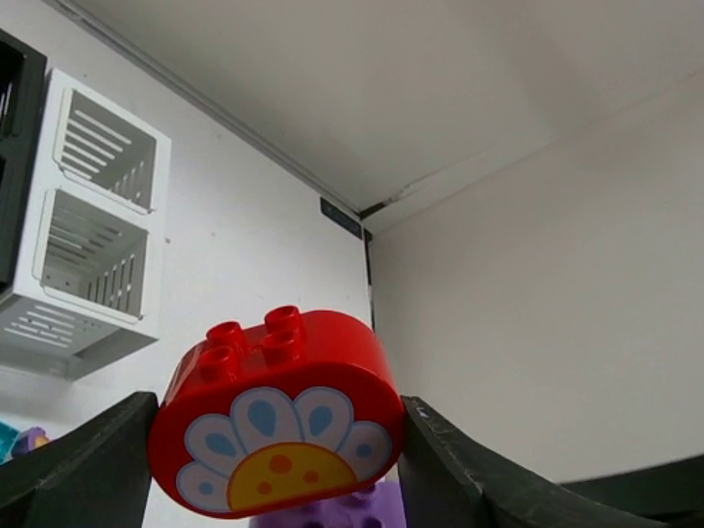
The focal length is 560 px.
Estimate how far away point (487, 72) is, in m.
0.73
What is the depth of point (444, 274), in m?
0.92
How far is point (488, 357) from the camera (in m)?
0.83
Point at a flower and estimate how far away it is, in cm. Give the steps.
Location: (279, 450)
Opposite edges: (195, 461), (374, 422)
Apparent span = sqrt((374 - 195)^2 + (461 - 422)^2) = 183 px
Real span ≈ 4.4 cm
Depth = focal length * real span / apparent span = 560 * 4.4 / 183 = 13.5 cm
